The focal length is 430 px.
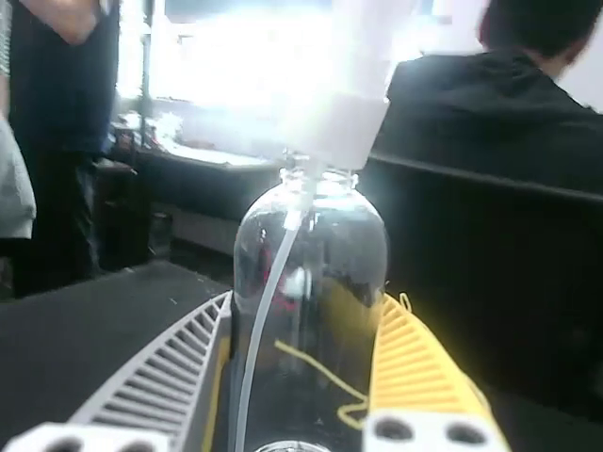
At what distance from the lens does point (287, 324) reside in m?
0.105

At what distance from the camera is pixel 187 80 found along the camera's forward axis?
284.5 centimetres

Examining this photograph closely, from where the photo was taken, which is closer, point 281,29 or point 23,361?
point 23,361

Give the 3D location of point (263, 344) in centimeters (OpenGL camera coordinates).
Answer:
(-0.7, -3.1, -10.8)

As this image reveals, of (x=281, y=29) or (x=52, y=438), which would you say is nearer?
(x=52, y=438)

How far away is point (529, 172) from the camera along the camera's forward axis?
52.2 centimetres

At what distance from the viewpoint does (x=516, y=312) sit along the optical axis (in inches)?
20.57

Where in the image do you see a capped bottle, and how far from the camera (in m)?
(311,235), 0.101 m

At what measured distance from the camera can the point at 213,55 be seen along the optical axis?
108.06 inches

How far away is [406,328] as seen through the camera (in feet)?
0.356

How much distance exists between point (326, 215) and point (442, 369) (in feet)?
0.139

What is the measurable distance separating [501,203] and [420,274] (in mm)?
130

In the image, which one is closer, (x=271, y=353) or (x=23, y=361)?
(x=271, y=353)

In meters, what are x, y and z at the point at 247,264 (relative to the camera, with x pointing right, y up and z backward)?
(-0.011, -0.011, -0.109)

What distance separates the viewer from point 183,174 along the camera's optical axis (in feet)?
7.138

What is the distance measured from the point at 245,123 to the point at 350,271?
104.29 inches

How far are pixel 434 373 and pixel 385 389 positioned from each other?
0.011 m

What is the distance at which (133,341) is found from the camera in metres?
0.408
